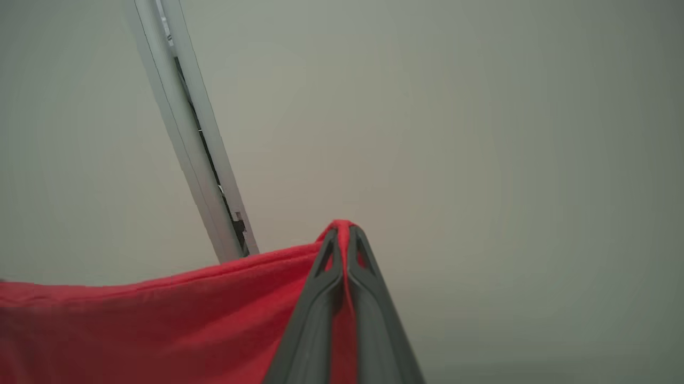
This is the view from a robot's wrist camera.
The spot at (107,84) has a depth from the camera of 0.373 meters.
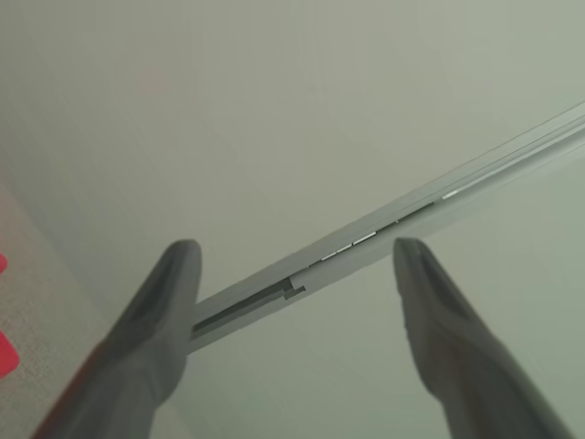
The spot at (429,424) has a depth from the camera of 0.776 meters.
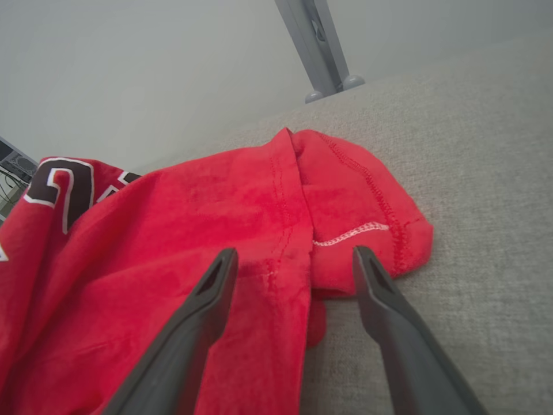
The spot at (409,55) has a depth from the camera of 0.459 meters.
